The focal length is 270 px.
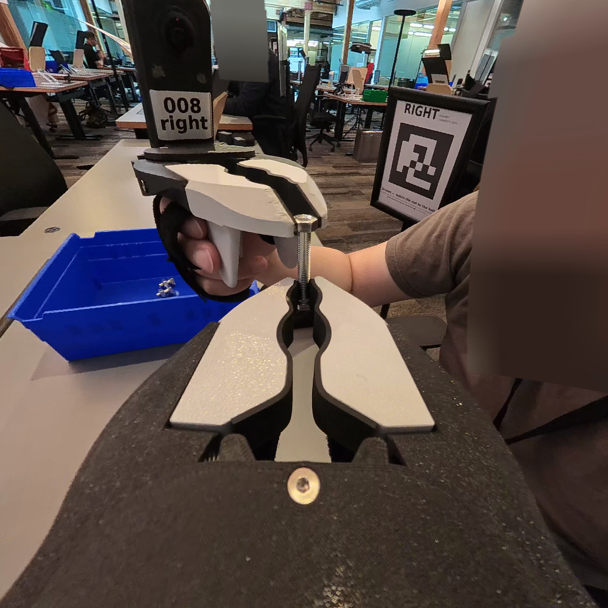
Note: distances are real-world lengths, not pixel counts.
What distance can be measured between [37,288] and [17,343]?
0.390ft

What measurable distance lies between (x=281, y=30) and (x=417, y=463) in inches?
75.88

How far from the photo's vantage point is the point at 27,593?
4.2 cm

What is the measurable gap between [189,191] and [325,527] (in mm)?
128

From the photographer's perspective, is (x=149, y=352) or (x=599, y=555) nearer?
(x=599, y=555)

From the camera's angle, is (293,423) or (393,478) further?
(293,423)

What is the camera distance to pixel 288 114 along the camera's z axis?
1796 millimetres

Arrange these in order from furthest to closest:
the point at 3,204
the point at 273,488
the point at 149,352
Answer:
the point at 3,204 > the point at 149,352 > the point at 273,488

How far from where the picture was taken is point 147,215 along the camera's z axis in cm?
81.8

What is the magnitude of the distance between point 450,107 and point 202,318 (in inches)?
26.36

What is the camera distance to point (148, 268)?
527 mm

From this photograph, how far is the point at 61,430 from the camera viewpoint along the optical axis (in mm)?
322

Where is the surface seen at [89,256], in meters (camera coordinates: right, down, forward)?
(-0.384, -0.087, 0.485)

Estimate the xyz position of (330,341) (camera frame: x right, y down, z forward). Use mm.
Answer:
(9, 12, 89)

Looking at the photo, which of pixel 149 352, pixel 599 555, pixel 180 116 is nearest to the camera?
pixel 180 116

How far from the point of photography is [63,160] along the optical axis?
3.317m

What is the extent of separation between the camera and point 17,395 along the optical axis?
351 millimetres

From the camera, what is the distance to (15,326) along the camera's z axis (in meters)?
0.434

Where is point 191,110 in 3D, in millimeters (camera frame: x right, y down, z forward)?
(-78, -134, 184)

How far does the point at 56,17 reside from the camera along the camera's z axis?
14.802 feet

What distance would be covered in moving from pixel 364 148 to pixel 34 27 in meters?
3.920

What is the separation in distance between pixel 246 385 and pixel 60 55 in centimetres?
640.7
